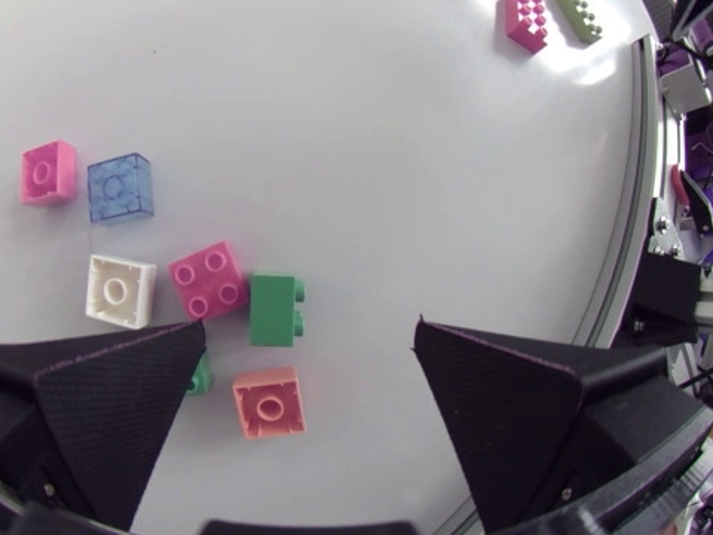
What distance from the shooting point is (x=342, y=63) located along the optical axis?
173 mm

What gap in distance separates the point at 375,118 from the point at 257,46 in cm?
8.2

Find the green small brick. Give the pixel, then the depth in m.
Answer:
(278, 309), 0.140 m

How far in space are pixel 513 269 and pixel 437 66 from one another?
0.456 ft

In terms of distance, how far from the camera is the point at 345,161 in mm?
175

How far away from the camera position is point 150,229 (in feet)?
0.502

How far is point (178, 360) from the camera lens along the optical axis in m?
0.086

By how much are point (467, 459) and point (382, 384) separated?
10.9cm

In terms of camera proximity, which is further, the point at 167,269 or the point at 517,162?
the point at 517,162

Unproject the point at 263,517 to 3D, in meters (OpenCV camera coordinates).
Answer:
(-0.053, 0.169, 0.173)

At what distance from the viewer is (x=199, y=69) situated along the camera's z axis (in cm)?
15.4

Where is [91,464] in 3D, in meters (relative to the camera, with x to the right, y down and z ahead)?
(-0.049, 0.041, 0.042)

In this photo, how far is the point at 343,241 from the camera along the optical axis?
0.177 metres

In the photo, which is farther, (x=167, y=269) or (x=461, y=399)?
(x=167, y=269)

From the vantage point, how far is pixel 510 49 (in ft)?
0.663

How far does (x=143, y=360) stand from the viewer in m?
0.067

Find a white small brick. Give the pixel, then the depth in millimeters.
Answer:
(121, 290), 137 millimeters

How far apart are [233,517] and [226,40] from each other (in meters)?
0.304

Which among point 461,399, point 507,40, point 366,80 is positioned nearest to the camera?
point 461,399
